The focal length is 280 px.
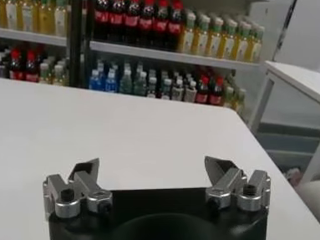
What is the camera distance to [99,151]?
1.432 feet

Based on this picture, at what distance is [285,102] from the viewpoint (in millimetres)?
2358

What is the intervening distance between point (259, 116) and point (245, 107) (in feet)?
0.70

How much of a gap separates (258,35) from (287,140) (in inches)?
50.45

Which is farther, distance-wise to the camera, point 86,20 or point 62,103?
point 86,20

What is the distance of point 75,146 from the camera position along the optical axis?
1.425 ft

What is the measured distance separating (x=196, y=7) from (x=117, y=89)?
0.69 meters

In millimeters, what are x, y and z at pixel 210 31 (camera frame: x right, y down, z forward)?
(252, -446, 1399)

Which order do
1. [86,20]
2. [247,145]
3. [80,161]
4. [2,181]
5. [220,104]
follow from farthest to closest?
[220,104] > [86,20] > [247,145] > [80,161] > [2,181]

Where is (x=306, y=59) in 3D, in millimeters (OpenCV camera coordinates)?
(1125, -462, 2127)

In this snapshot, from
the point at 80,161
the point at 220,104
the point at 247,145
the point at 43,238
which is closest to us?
the point at 43,238

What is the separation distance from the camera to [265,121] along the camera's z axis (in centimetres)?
242.8

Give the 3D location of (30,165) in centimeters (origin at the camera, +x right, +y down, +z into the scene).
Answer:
(-17.7, 6.3, 37.6)

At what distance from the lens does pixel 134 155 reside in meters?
0.44

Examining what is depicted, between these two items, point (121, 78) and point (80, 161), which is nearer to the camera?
point (80, 161)

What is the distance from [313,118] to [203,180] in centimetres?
242.5

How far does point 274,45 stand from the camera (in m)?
1.36

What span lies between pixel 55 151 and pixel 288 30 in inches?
81.01

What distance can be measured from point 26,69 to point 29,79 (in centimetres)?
5.1

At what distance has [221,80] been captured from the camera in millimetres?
1534

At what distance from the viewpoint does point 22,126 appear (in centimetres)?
45.9

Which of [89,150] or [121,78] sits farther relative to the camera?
[121,78]

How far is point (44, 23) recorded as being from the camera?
130.5 centimetres
